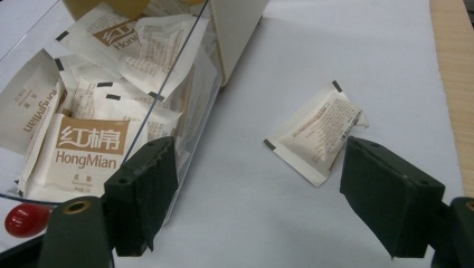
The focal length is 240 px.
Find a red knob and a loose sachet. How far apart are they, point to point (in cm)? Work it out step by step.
Red knob: pixel (26, 219), depth ~ 11.7 cm
Loose sachet: pixel (319, 131), depth ~ 16.1 cm
Difference in the image plane ~ 16.3 cm
Depth difference = 16.1 - 11.7 = 4.4 cm
Distance = sqrt(difference in the image plane**2 + depth difference**2) = sqrt(16.3**2 + 4.4**2) = 16.9 cm
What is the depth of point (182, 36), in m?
0.14
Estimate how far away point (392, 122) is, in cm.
17.2
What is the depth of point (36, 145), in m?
0.14
